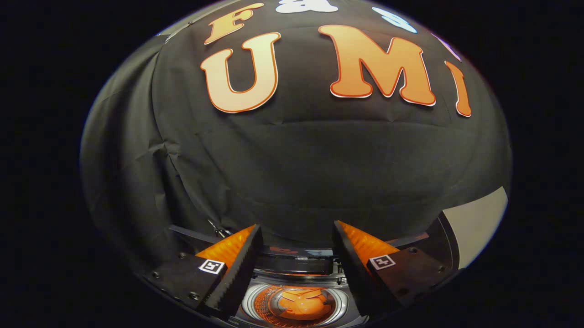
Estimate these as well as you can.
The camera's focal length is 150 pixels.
Operator: Depth to the point at (317, 97), please. Answer in cm. Say it as you would aloud.
Robot: Thirty-eight centimetres
Operator: How far back from the lens is the point at (286, 153), in cm? Say it as you would aloud.
Robot: Fifty-two centimetres
Operator: Which has more distance from the camera: the point at (388, 212) or the point at (383, 248)?
Robot: The point at (388, 212)
Operator: distance from camera to the point at (419, 179), in cm? Say it as you would aloud.
Robot: Forty-five centimetres
Operator: i need the depth for the point at (299, 177)
Answer in cm. Say it as you would aloud.
Robot: Fifty-six centimetres
